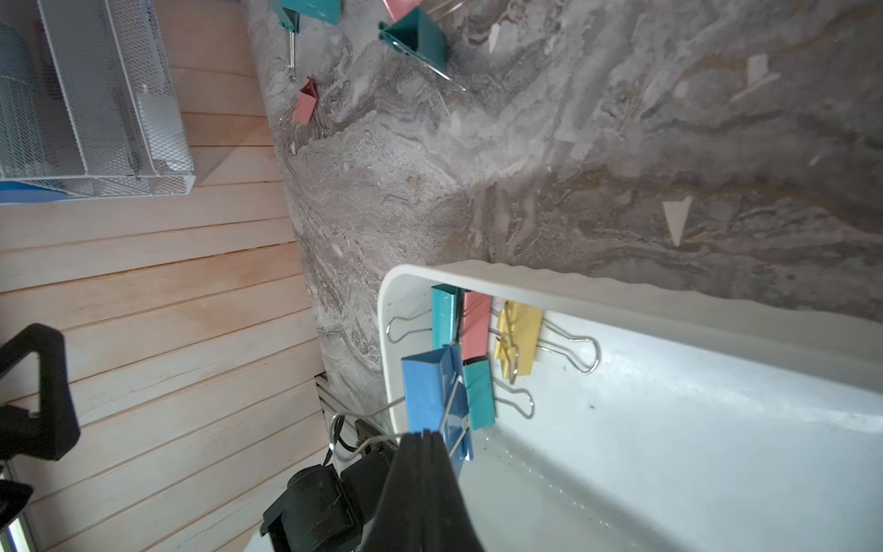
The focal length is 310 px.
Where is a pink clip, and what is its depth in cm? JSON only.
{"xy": [308, 96], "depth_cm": 37.0}
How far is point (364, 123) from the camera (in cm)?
30.5
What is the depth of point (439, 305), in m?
0.213
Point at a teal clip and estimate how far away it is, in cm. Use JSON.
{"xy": [418, 31], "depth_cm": 17.0}
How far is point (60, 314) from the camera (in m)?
0.458
